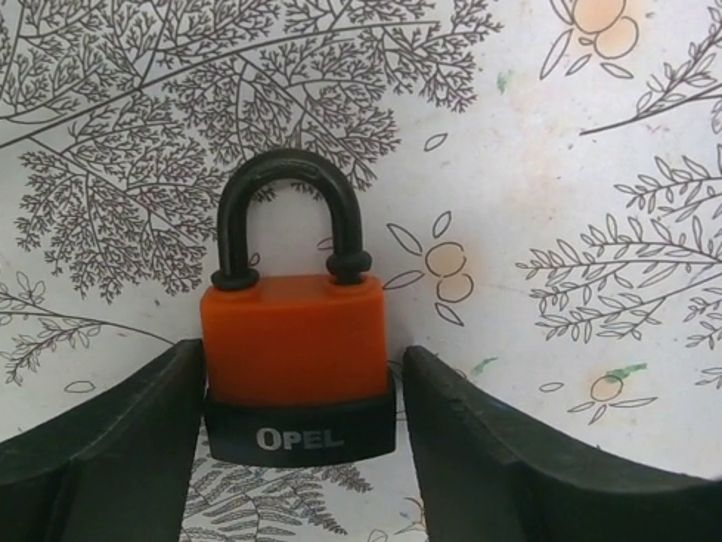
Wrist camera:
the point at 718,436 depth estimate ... 6.6 inches
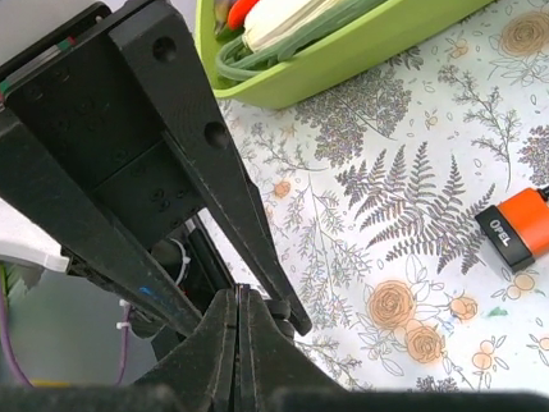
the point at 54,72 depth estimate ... 6.0 inches
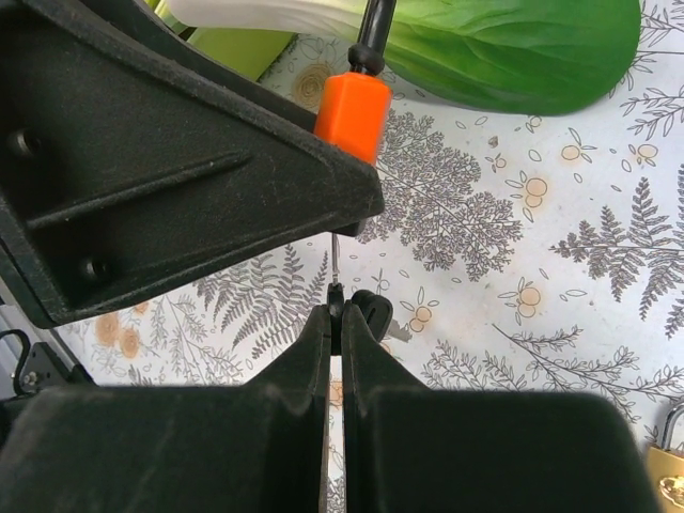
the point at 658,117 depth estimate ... 8.0 inches
